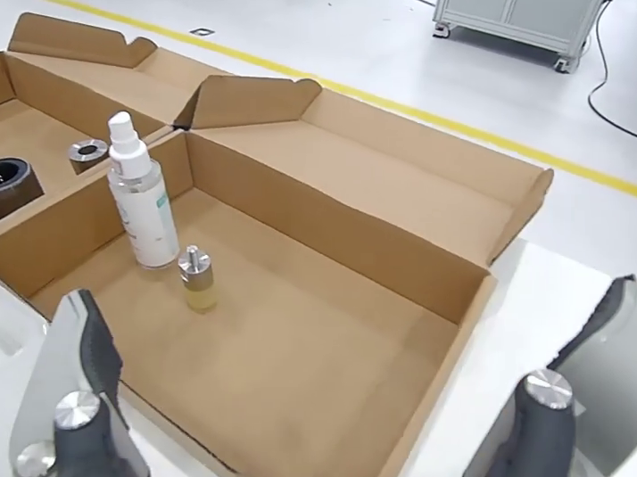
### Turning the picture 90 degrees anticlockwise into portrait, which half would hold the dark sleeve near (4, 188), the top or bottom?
Bottom.

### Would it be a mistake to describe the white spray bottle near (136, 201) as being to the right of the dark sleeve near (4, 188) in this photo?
No.

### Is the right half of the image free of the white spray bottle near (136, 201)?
Yes.

